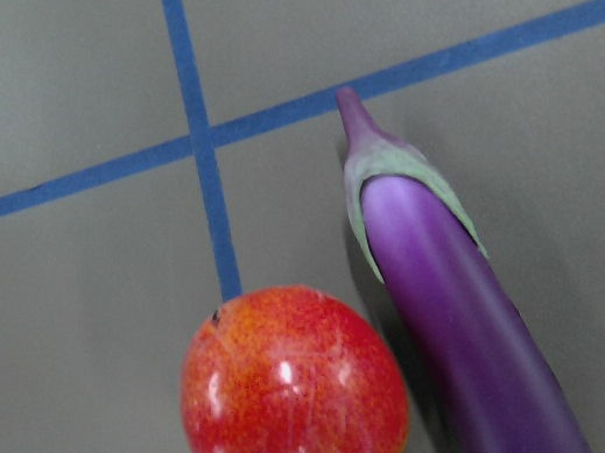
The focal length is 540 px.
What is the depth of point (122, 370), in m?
0.255
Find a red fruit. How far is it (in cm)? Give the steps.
Pixel: (294, 401)
Edges: (187, 439), (400, 377)
Size in pixels = √((400 − 187)² + (439 − 377)²) = 222 px
True size ≈ 6.9 cm
Distance from the camera = focal length × true size ÷ size in pixels = 540 × 6.9 ÷ 222 = 16.8 cm
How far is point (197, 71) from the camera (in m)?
0.248
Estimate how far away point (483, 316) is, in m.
0.174
